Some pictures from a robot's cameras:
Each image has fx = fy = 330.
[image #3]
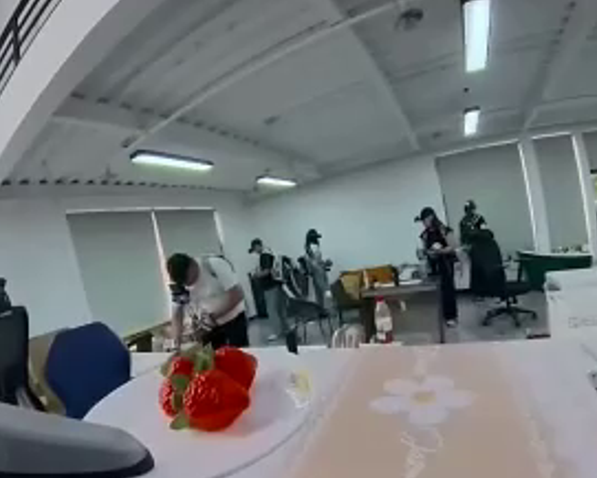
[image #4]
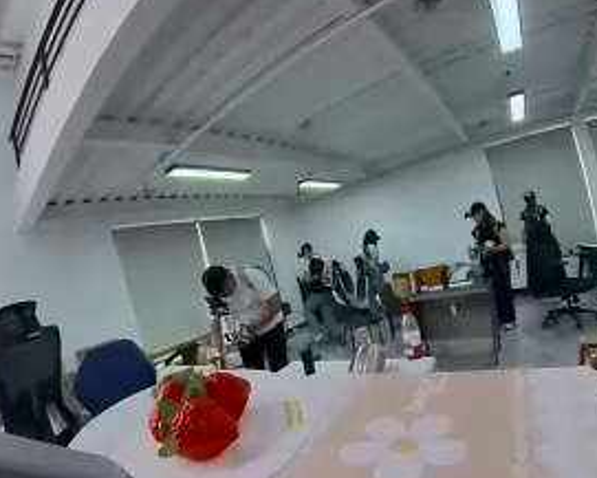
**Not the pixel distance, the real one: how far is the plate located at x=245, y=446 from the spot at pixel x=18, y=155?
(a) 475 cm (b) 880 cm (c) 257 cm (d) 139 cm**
a

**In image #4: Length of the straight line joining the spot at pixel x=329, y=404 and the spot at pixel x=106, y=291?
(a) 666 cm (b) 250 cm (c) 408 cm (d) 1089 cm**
c

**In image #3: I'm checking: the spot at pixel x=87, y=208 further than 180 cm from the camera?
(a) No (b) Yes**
b

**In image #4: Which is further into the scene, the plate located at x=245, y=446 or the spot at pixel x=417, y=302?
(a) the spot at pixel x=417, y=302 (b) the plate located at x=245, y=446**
a

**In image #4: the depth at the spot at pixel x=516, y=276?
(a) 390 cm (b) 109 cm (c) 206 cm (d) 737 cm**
a

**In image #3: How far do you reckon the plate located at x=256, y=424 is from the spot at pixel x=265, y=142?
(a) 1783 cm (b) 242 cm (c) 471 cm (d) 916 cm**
c

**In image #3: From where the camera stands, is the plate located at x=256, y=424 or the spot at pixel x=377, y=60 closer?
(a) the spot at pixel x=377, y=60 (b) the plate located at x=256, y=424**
b

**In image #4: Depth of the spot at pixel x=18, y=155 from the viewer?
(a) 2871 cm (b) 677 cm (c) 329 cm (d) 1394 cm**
c

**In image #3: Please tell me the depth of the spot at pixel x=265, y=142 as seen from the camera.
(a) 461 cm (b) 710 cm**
a

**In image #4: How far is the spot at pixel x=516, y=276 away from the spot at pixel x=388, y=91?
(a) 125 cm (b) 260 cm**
b

